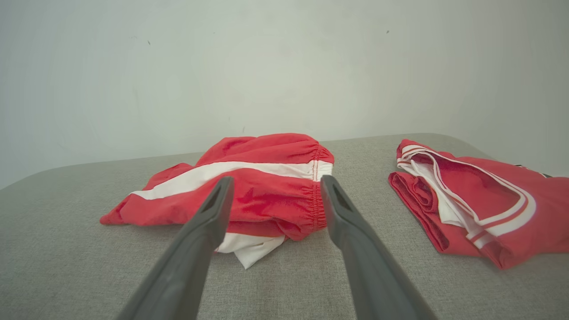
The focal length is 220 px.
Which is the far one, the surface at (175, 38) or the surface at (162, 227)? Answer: The surface at (175, 38).
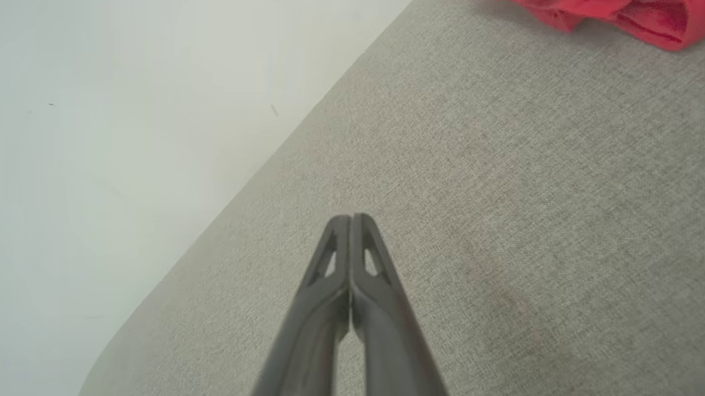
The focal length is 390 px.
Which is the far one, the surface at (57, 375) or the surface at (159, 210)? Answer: The surface at (57, 375).
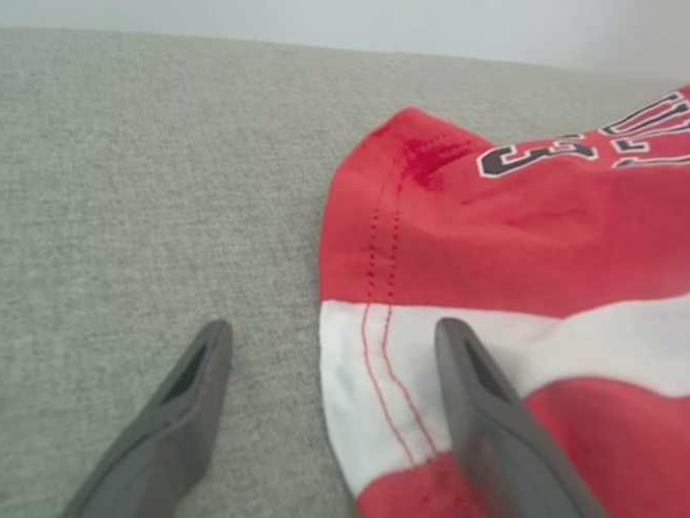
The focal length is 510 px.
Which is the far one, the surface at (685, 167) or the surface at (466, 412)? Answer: The surface at (685, 167).
